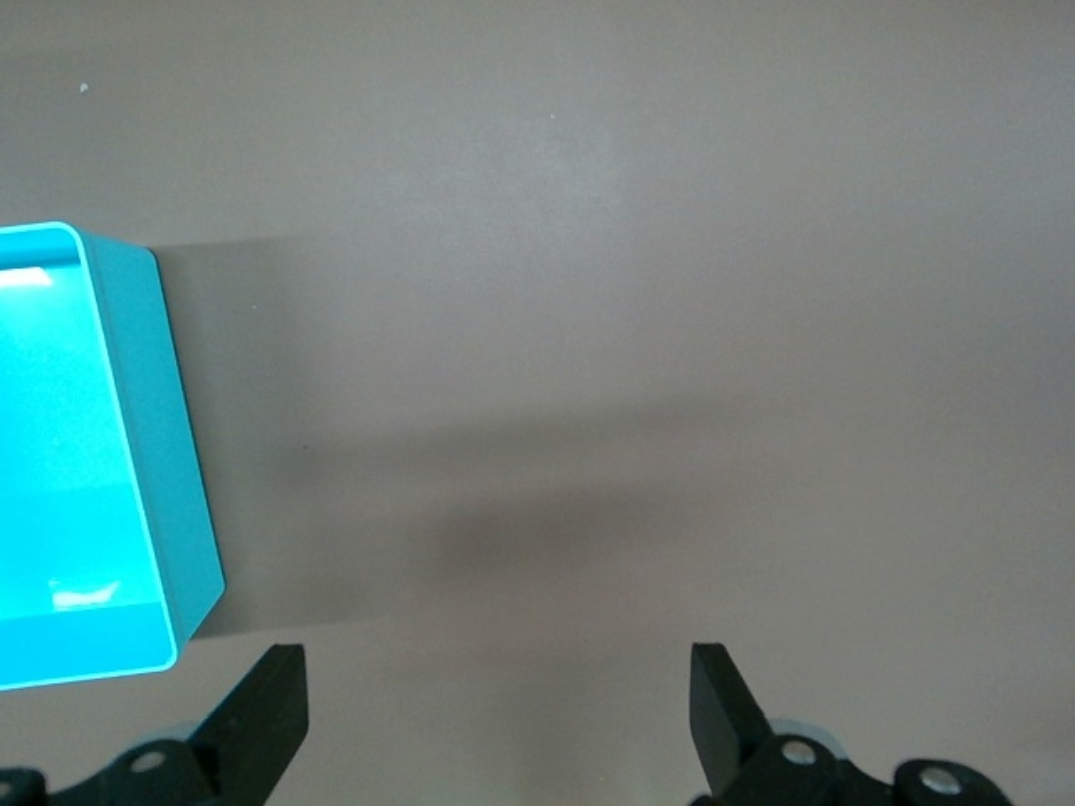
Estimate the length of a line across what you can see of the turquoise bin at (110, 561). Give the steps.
Real size ≈ 32.4 cm
Edge pixels: (111, 240), (111, 675)
Size in the image = 675 - 240 = 435 px
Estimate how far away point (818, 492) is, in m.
0.57
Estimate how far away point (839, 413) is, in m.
0.55
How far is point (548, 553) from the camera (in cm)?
57.3
